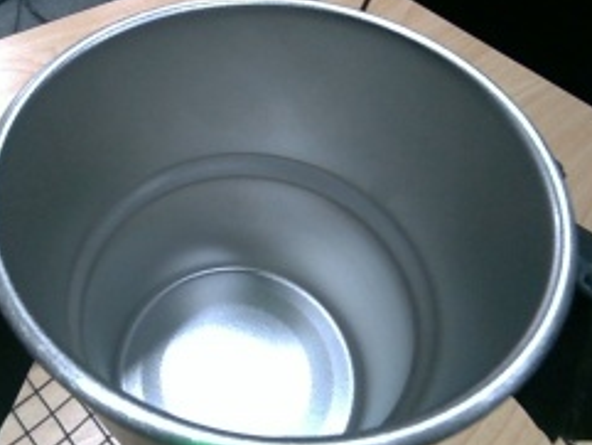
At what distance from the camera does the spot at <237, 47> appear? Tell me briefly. About 0.100m from the camera.
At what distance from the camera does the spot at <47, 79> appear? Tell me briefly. About 0.079m from the camera.
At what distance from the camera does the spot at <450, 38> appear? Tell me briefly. About 0.500m from the camera.
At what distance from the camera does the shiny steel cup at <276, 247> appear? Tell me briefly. About 0.131m from the camera.
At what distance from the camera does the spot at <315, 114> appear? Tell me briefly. About 0.110m from the camera.
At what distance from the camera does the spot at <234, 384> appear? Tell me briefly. About 0.120m from the camera.
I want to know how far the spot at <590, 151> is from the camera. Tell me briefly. Maybe 0.440m.
